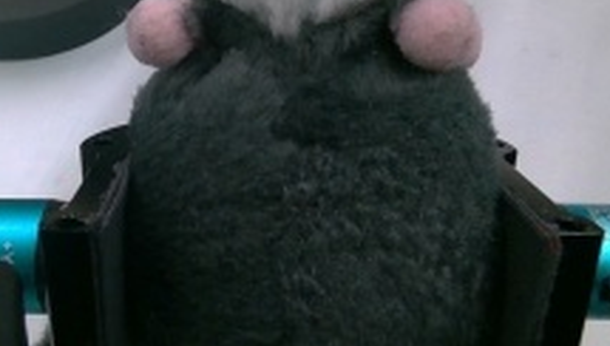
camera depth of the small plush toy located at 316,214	0.06 m
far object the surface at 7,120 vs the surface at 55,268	the surface at 7,120
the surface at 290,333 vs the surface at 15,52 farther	the surface at 15,52
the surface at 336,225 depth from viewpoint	0.06 m
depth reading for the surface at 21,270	0.07 m
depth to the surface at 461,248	0.07 m
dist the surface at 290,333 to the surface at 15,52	0.26 m
